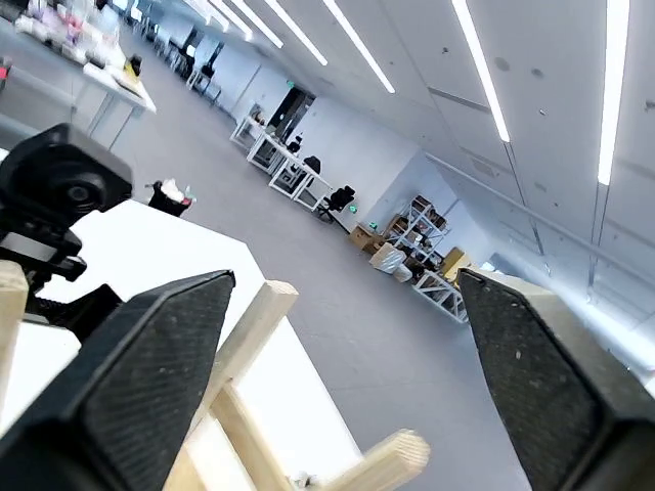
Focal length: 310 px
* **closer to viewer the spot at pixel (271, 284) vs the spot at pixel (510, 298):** The spot at pixel (510, 298).
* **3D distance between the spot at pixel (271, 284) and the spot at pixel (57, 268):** 12 centimetres.
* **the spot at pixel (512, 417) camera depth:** 7 centimetres.
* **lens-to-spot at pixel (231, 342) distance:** 20 centimetres.
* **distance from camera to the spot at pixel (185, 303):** 7 centimetres.
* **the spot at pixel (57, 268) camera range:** 17 centimetres.
